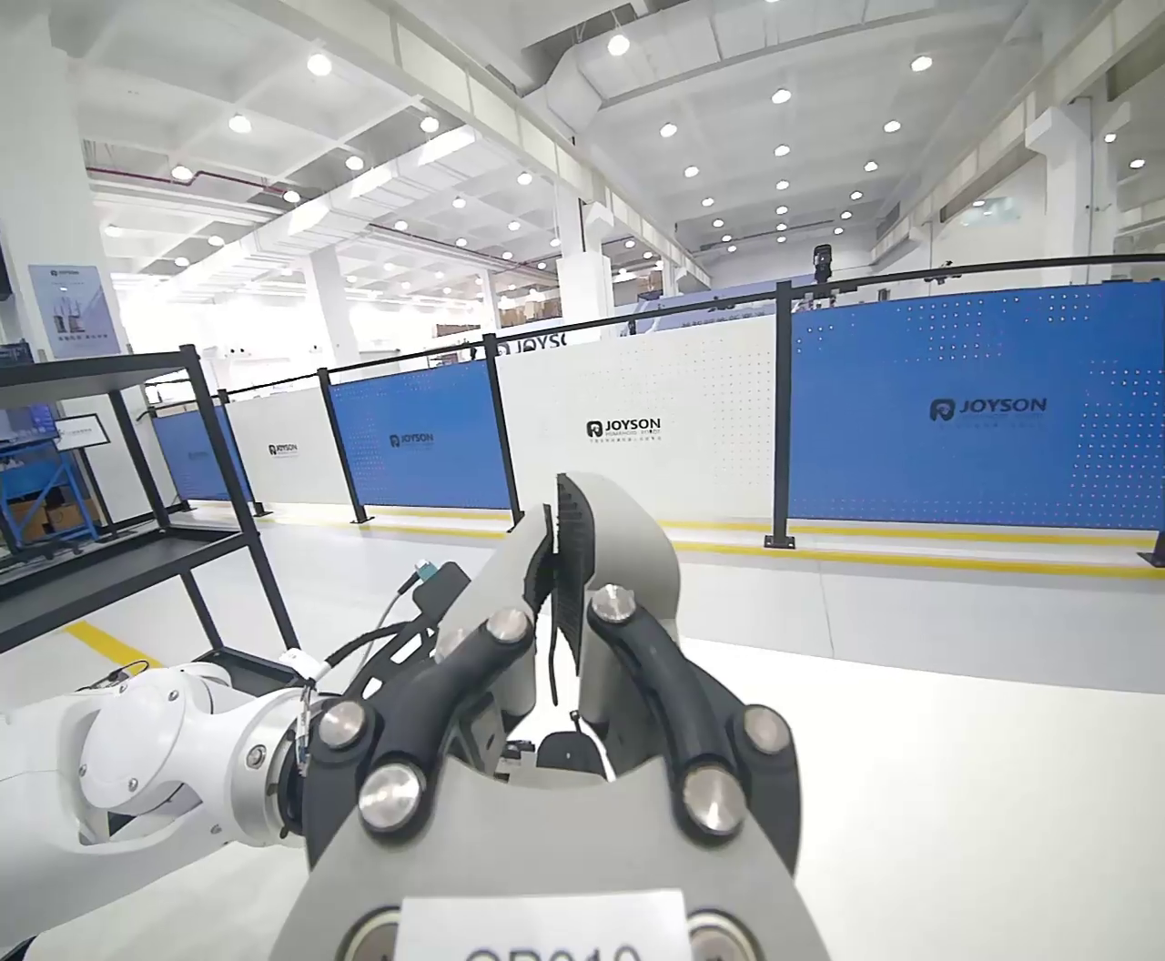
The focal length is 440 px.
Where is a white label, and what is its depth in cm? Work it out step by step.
Pixel: (637, 925)
Edge pixels: (400, 925), (686, 925)
Size in the image = 686 - 400 = 286 px
Real size: about 3.2 cm
Distance = focal length * real size / size in the image = 440 * 3.2 / 286 = 4.9 cm
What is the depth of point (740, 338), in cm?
195.8
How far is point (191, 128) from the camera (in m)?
3.302
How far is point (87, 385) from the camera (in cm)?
66.5
